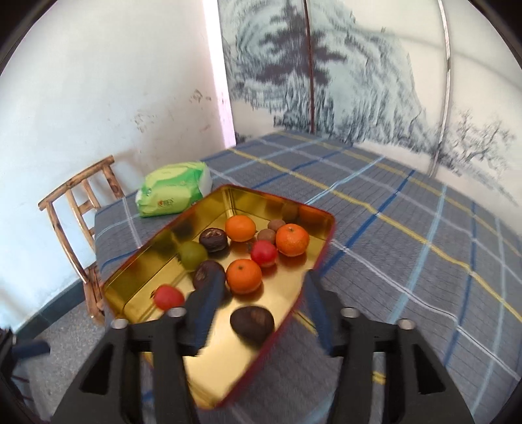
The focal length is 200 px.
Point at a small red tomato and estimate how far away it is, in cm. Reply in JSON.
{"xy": [263, 253], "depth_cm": 22.3}
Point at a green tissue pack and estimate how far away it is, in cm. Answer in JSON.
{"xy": [171, 189], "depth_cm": 30.8}
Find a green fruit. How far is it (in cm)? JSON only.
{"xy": [192, 253], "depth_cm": 21.8}
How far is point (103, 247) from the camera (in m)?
0.272
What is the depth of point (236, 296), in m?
0.209
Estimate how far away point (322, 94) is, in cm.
61.5
